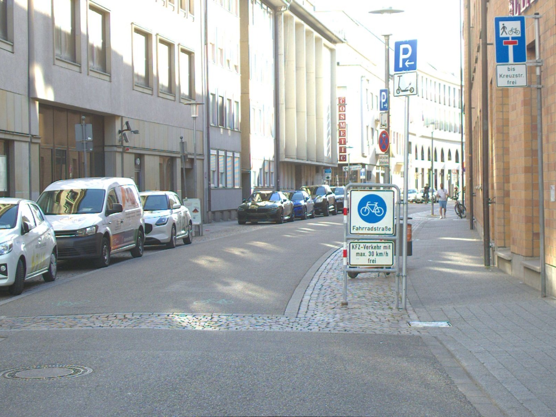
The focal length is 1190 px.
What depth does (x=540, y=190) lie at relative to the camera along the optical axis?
1802 cm

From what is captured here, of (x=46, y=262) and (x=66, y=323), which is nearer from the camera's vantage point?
(x=66, y=323)

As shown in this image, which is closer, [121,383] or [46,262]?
[121,383]

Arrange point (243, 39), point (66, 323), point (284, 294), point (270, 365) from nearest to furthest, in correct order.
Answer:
point (270, 365) < point (66, 323) < point (284, 294) < point (243, 39)

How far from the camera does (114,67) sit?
3770cm

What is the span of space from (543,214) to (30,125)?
15922 mm

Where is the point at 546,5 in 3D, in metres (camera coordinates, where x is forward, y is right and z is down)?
(16.77, 3.78, -2.84)

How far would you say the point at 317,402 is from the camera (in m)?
8.52

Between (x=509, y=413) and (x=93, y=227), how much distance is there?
51.8ft

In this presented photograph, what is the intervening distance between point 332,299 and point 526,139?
15.0 feet

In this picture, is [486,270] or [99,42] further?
[99,42]

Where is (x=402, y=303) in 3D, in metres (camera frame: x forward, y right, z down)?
(16.17, 1.70, 1.28)

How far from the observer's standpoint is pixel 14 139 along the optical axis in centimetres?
2904

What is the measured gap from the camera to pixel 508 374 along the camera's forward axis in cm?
985

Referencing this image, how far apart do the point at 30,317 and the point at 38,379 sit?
5341mm

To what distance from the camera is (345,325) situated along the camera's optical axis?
13.7 m

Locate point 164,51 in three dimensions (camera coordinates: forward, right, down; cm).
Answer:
(4300, -411, -565)

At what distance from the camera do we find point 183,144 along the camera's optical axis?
148 ft

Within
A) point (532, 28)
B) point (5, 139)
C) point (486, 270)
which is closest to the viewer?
point (532, 28)

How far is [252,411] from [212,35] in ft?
140

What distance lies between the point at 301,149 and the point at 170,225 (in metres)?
41.2

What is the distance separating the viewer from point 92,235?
23.3m

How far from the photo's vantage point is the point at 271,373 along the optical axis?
977cm
